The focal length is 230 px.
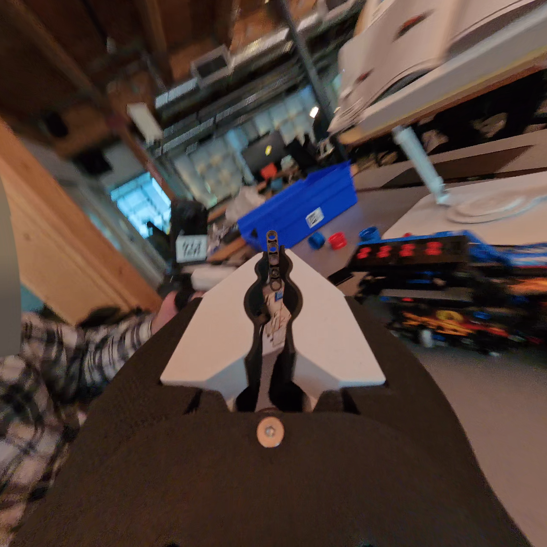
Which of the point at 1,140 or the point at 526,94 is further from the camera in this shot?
the point at 526,94

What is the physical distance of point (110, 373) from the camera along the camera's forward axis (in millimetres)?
333

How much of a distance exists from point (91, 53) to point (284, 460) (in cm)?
510.4

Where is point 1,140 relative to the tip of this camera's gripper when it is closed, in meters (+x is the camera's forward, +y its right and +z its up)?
(0.400, -0.655, 0.304)

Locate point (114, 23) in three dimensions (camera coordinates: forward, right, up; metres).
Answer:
(3.018, -2.089, 3.291)

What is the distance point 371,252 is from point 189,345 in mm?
164

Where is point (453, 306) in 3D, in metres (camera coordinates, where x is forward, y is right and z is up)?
(0.147, 0.115, -0.021)

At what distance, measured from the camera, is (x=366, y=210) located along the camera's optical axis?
1.696ft

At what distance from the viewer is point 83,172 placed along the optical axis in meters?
4.784

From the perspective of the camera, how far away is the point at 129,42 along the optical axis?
11.156ft

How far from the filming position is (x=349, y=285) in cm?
31.9

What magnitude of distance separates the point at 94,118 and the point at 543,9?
5.788 metres

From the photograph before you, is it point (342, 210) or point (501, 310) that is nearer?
point (501, 310)

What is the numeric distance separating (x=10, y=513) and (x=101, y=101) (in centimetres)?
530.7

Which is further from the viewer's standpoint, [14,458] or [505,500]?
[14,458]

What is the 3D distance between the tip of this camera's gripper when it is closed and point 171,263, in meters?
0.199

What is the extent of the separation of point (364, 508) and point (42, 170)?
0.945 meters

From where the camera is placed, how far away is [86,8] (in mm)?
2656

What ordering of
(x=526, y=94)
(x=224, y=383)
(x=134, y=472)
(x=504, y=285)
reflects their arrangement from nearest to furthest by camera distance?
(x=134, y=472), (x=224, y=383), (x=504, y=285), (x=526, y=94)

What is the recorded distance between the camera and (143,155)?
4511mm

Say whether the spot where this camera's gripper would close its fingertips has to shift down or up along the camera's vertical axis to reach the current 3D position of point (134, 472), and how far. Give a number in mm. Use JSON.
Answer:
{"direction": "down", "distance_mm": 53}

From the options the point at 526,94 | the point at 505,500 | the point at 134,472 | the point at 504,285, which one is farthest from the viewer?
the point at 526,94

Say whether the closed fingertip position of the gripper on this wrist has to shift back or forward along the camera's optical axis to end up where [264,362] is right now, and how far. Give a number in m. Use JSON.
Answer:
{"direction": "forward", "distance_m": 0.124}

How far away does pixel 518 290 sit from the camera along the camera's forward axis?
12.7 cm

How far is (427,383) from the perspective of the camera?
2.49 inches

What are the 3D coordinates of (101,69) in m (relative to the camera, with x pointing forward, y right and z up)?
(3.499, -2.626, 3.117)

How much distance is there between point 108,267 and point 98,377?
0.408 meters
